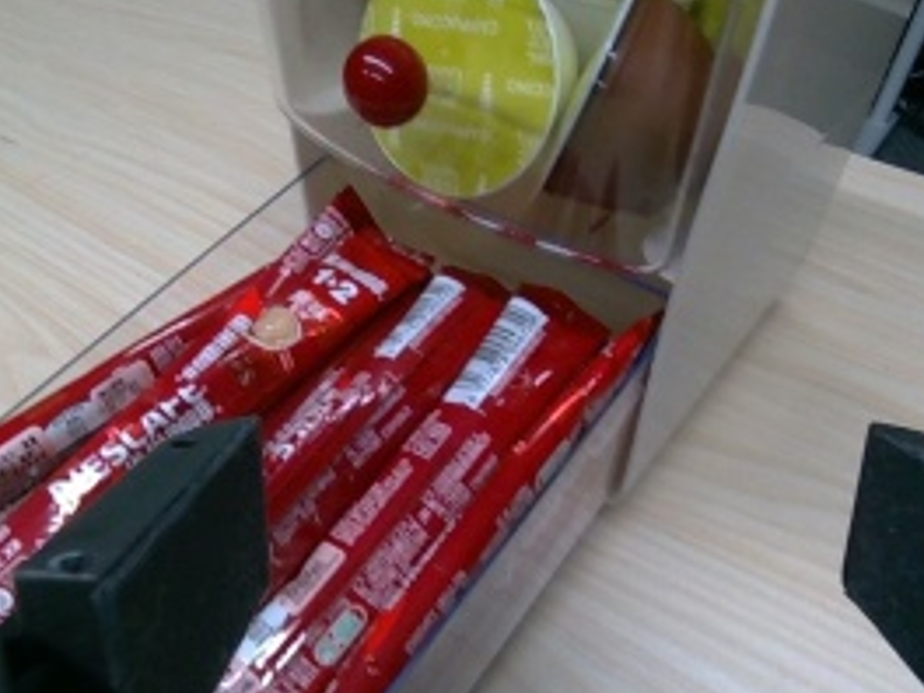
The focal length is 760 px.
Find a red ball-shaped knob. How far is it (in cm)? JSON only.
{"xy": [383, 64], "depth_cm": 14.8}
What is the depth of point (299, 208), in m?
0.23
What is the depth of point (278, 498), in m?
0.16
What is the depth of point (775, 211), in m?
0.21
